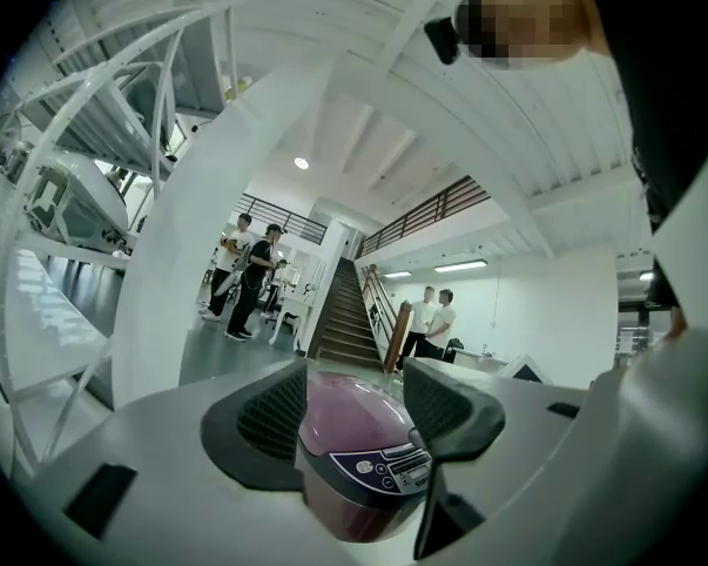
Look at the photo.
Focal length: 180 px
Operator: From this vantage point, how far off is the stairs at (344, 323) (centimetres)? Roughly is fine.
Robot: approx. 347 centimetres
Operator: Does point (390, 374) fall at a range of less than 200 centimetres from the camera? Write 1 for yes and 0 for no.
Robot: 0
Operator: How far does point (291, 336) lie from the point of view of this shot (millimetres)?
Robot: approx. 3251 millimetres
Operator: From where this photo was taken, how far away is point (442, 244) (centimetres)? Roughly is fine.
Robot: approx. 287 centimetres
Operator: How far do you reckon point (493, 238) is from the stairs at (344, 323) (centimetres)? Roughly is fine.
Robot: approx. 310 centimetres
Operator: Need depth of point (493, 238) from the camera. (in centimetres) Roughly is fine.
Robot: approx. 240 centimetres
